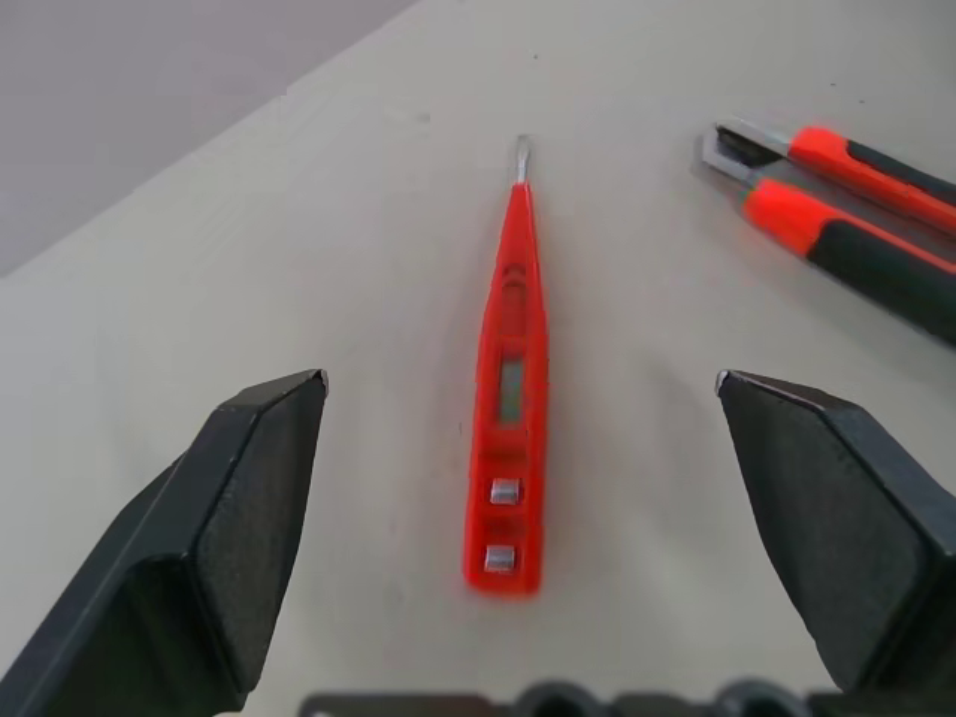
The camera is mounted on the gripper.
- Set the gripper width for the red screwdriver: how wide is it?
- 0.7 inches
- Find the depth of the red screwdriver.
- 5.3 inches
